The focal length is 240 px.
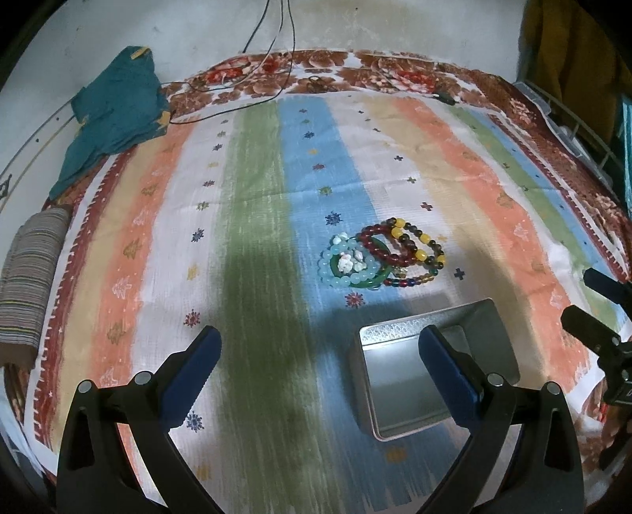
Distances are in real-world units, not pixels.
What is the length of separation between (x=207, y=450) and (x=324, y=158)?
1.467ft

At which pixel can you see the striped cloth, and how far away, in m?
(253, 206), 0.338 m

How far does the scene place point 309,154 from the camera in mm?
405

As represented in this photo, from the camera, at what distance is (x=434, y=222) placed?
0.320 meters

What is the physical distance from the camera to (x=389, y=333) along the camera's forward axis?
0.706 ft

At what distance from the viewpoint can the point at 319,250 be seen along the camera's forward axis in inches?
11.77

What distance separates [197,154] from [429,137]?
50.0cm

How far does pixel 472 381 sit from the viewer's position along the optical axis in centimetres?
6.3

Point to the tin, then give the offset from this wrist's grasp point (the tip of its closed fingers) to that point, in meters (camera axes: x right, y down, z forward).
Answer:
(401,382), offset (0.082, 0.086, 0.080)

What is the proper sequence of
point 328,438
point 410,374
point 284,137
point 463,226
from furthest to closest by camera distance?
1. point 284,137
2. point 463,226
3. point 410,374
4. point 328,438

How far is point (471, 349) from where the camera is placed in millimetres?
219

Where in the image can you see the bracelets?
[381,257]

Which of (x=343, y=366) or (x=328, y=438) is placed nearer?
(x=328, y=438)

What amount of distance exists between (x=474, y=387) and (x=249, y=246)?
0.283 metres

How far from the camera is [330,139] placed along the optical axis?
1.416 ft

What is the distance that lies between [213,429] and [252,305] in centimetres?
14.1

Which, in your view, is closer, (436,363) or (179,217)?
(436,363)

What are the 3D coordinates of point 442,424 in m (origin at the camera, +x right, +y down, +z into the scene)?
(0.121, 0.162, 0.177)

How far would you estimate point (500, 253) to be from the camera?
29.5 cm

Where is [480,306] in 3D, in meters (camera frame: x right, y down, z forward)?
(0.158, 0.045, 0.198)
